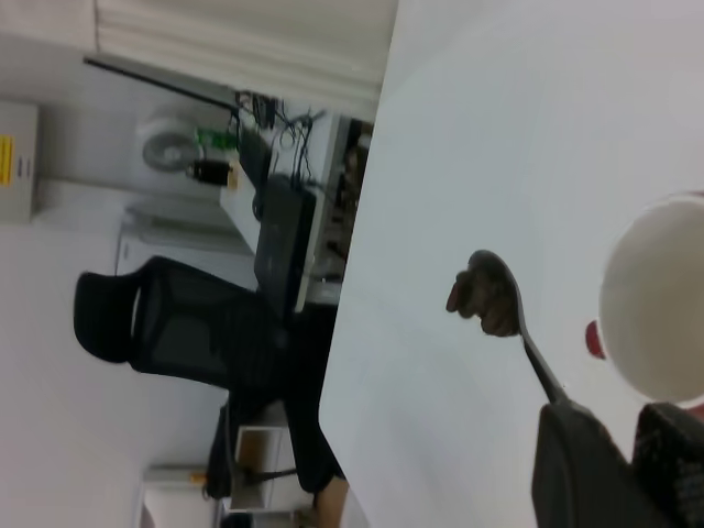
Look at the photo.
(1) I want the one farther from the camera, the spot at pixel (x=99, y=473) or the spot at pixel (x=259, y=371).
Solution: spot at pixel (x=99, y=473)
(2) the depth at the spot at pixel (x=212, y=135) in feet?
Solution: 7.7
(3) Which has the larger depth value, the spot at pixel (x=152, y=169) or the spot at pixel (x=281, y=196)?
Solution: spot at pixel (x=152, y=169)
